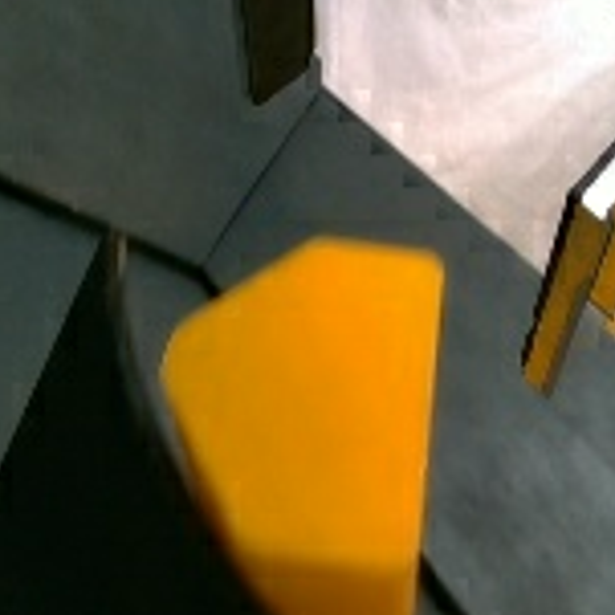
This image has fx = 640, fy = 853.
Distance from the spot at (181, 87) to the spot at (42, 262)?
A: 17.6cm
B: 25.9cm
A
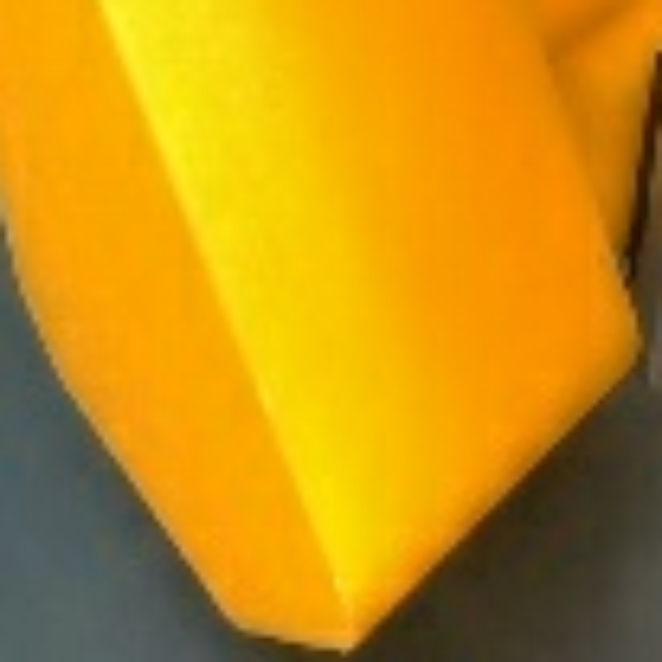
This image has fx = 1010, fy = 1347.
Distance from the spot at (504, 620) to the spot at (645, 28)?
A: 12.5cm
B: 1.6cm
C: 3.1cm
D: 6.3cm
D
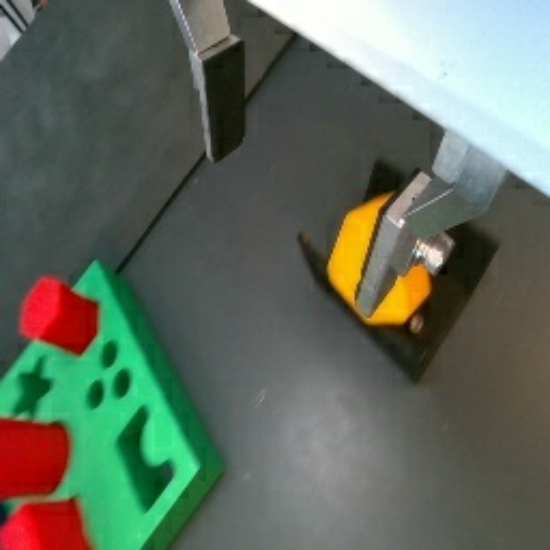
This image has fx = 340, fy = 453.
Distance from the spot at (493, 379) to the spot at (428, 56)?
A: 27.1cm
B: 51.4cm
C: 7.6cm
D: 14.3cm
A
